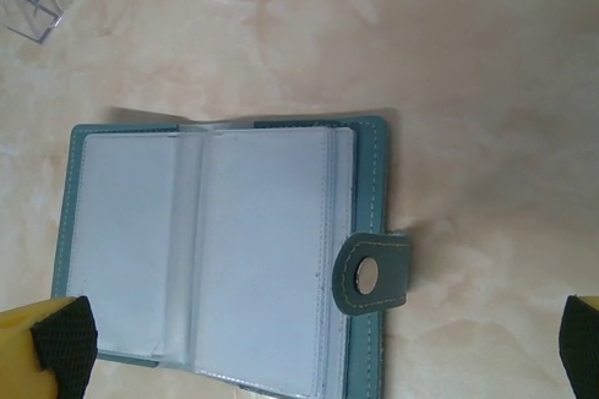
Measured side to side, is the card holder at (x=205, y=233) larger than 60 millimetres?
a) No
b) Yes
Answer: b)
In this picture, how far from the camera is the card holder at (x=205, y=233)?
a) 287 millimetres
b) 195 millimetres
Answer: b)
